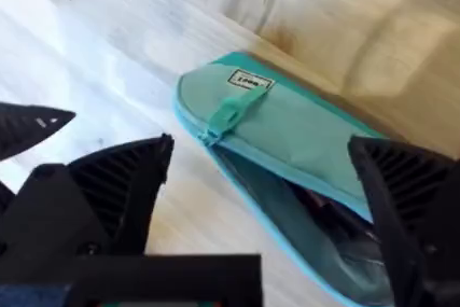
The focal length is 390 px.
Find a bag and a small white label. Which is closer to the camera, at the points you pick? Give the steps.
Bag: pixel (275, 134), depth ≈ 27.5 cm
Small white label: pixel (244, 79), depth ≈ 31.8 cm
Compare the depths: 27.5 < 31.8
Answer: bag
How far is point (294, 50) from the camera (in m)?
0.34
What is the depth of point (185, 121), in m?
0.29
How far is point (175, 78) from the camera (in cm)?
39.4
